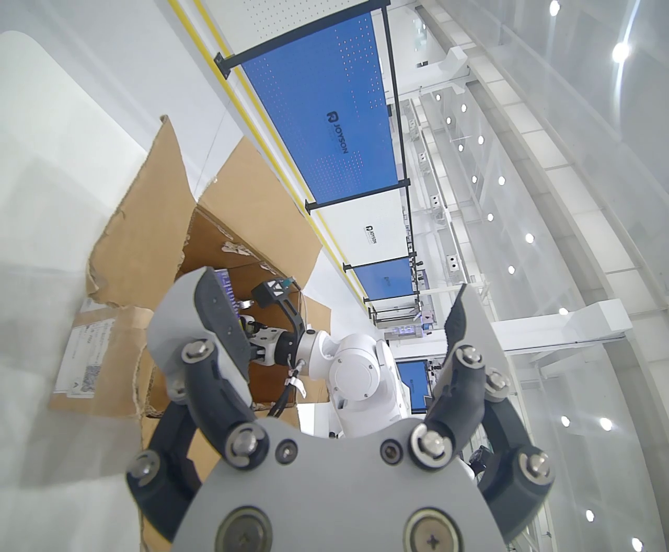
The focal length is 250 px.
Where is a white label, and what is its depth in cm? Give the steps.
Position in the image: (89, 342)
Edges: (72, 396), (94, 322)
Apparent size = √((94 − 72)² + (396 − 322)²) = 77 px
Actual size ≈ 7.9 cm
Distance = focal length × actual size ÷ apparent size = 250 × 7.9 ÷ 77 = 25.6 cm
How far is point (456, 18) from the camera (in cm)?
620.0
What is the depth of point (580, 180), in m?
4.52
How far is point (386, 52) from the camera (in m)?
1.73
